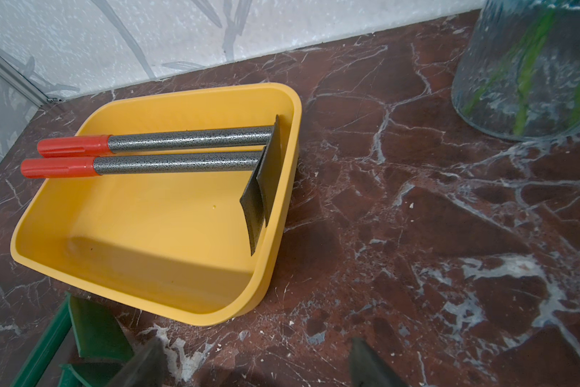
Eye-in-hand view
To centre the shallow yellow plastic storage box at 143,238 in the frame, would a left or right pan of the camera help?
Answer:
left
Turning the photo 90 degrees so its right edge becomes the bottom, would the red handle at 76,146 be above or below the gripper?
Answer:
above
